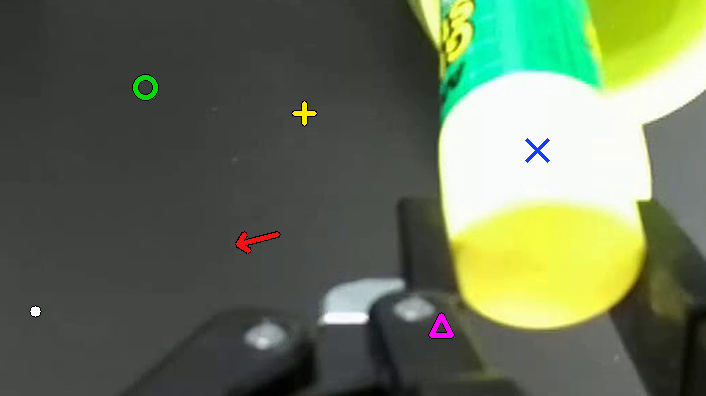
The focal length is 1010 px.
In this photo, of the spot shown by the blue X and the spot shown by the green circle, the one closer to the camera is the spot shown by the blue X.
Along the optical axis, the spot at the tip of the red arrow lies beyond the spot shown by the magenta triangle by 9.3 inches.
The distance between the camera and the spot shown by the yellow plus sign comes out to 13.7 inches.
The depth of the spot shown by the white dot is 14.5 inches.
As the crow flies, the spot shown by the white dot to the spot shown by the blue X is 10.2 inches.
